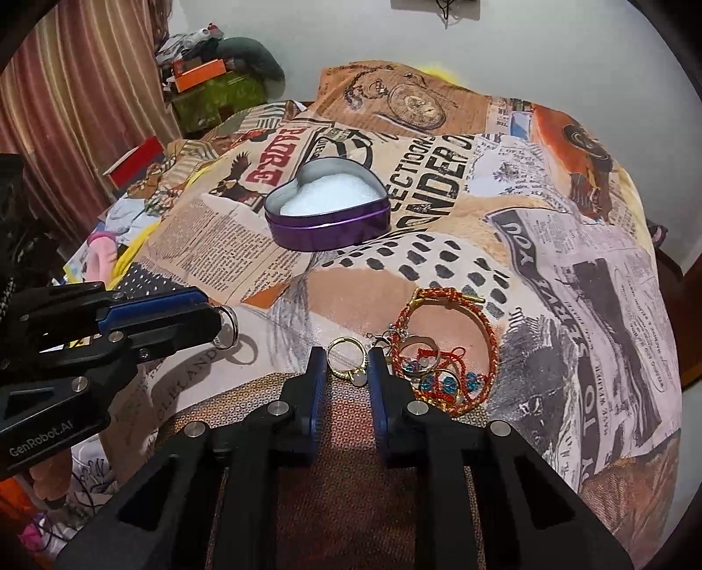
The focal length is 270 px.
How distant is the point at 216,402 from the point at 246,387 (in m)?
0.016

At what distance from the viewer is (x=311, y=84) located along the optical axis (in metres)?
1.255

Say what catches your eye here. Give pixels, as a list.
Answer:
- silver ring [228,327]

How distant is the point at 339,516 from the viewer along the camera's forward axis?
0.073 metres

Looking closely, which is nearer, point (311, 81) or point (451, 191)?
point (451, 191)

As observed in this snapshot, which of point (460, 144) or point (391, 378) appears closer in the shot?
point (391, 378)

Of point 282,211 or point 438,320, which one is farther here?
point 282,211

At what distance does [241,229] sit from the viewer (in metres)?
0.232

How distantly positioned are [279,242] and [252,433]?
0.173 meters

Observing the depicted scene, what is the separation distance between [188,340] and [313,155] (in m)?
0.260

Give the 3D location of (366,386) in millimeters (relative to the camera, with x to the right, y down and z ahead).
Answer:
(11, 42, 114)

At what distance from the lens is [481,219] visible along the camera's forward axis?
7.19 inches

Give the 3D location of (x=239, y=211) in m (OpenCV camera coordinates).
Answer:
(-0.100, -0.076, 0.242)

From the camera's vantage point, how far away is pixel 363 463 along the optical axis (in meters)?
0.089

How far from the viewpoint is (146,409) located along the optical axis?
104 millimetres

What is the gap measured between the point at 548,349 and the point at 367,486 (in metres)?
0.111

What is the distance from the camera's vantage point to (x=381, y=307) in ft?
0.452

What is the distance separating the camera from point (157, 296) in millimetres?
109
